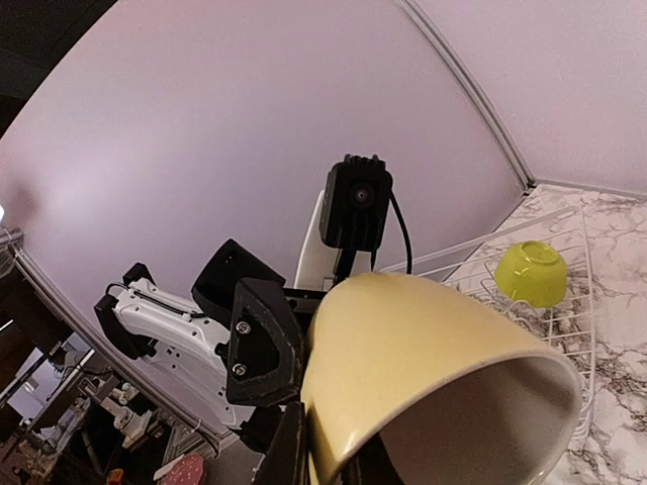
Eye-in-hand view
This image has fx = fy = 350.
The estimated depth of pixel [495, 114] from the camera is 695mm.
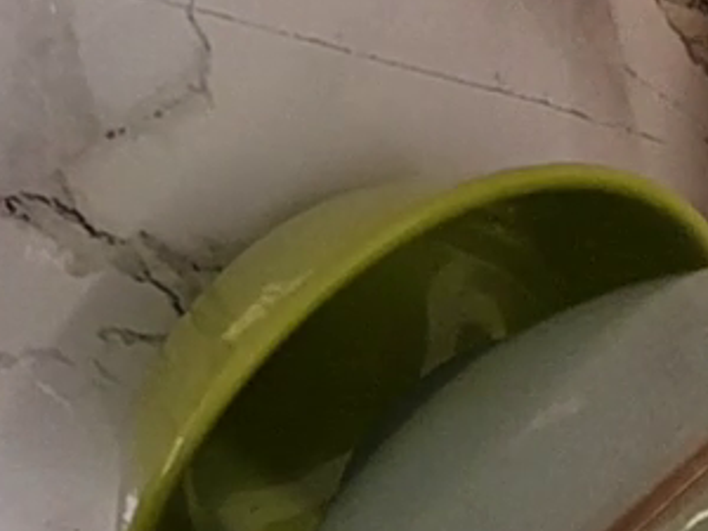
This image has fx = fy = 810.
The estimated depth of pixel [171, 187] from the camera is 127mm.
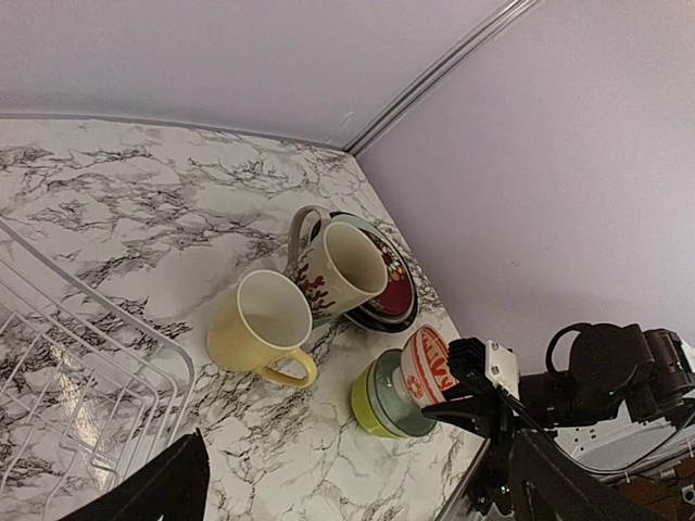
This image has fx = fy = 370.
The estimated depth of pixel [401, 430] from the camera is 393mm.
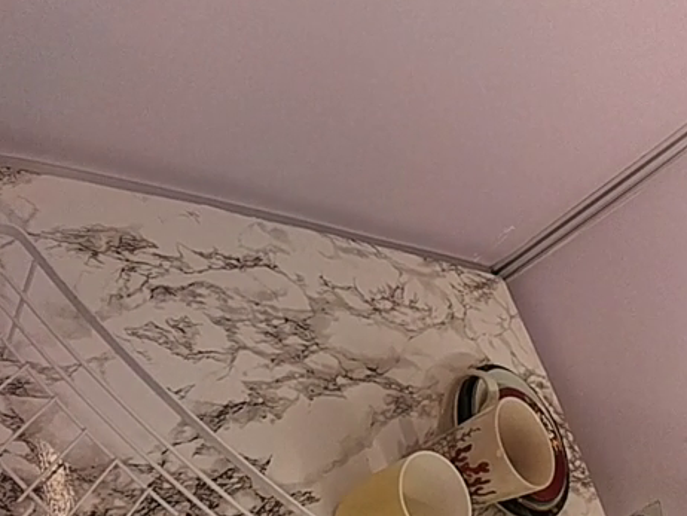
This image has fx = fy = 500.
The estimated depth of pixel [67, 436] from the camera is 311mm.
